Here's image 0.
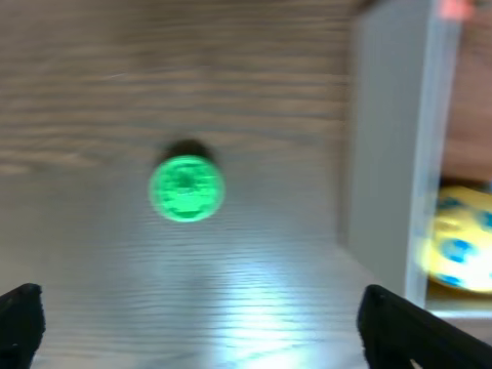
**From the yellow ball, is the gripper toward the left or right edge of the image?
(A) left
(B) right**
A

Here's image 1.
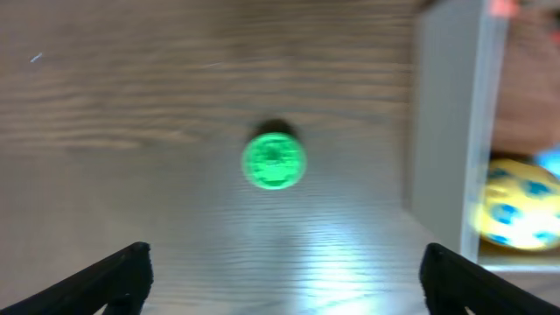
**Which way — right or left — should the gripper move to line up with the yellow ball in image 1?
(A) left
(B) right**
B

